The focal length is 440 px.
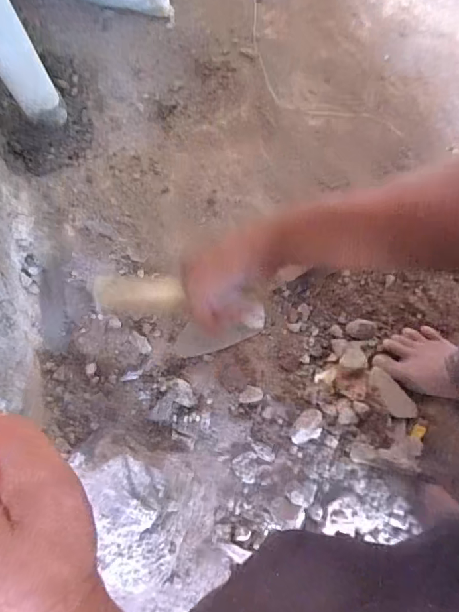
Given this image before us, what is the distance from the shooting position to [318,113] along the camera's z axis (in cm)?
73.5

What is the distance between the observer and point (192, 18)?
0.77m

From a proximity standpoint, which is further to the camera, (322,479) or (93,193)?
(93,193)

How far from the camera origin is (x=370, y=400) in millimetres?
598

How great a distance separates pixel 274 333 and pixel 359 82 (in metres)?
0.45

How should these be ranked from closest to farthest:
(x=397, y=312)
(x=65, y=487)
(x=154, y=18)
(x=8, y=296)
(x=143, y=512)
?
(x=65, y=487) < (x=143, y=512) < (x=8, y=296) < (x=397, y=312) < (x=154, y=18)

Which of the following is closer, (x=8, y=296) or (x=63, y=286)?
(x=8, y=296)

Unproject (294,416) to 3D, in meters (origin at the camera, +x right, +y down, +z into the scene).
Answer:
(0.090, 0.157, 0.614)

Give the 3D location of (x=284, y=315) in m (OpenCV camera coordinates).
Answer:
(0.083, 0.015, 0.664)

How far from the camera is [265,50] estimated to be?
76.1cm

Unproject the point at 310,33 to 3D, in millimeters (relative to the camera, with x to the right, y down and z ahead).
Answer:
(140, -471, 769)

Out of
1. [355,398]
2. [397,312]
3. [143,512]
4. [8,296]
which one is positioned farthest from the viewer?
[397,312]

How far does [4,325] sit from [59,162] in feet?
0.94

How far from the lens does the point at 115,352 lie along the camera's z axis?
62.2cm

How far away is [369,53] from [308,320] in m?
0.48

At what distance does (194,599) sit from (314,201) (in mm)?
575

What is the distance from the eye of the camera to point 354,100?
2.427 feet

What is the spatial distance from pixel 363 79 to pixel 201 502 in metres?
0.71

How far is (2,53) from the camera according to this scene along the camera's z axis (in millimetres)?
536

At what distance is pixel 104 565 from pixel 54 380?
246 mm

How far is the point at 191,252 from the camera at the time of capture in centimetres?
66.7

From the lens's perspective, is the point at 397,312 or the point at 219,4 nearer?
the point at 397,312

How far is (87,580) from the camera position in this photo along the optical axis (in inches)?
7.36
